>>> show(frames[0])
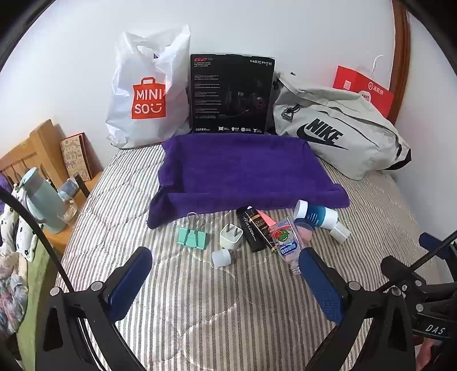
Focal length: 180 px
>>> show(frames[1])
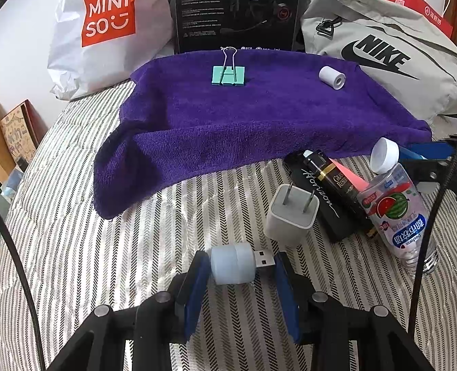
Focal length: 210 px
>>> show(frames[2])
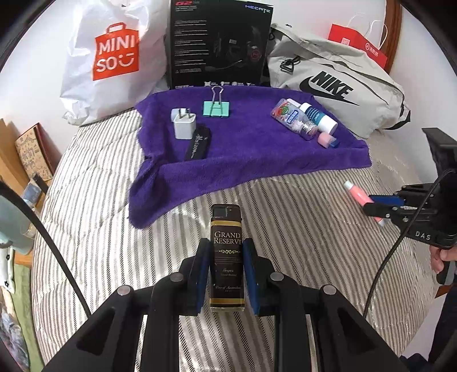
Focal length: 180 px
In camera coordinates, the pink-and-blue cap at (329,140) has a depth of 237 millimeters.
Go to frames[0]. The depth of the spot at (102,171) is 658 millimeters.
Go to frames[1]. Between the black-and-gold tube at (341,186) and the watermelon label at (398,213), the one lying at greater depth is the black-and-gold tube.
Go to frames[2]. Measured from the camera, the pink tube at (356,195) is 189 millimeters away.
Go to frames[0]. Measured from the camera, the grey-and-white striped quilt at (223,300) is 197 millimeters away.
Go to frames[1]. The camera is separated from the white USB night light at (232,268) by 101 millimeters.
